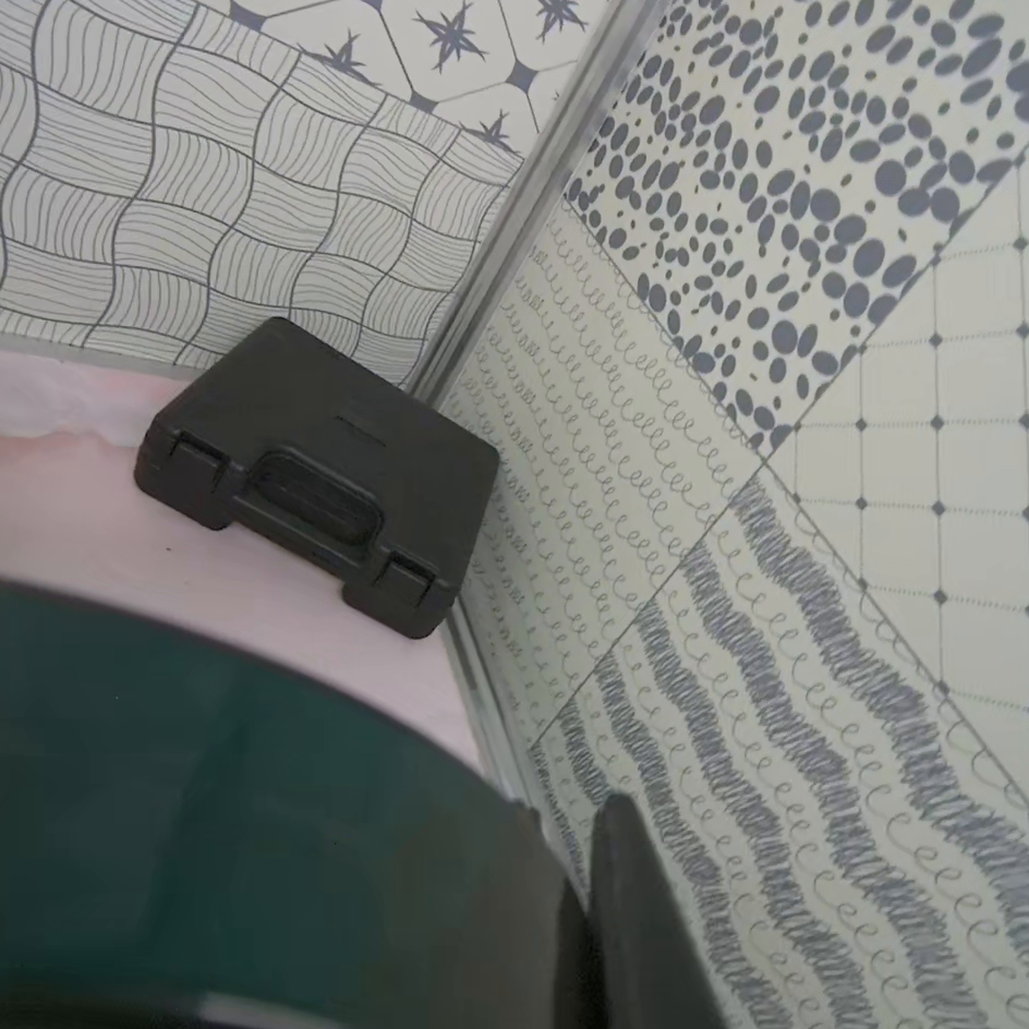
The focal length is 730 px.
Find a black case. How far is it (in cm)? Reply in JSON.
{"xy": [288, 446], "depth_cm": 52.4}
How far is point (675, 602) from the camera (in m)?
0.49
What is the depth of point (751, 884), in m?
0.42
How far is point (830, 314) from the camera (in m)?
0.43
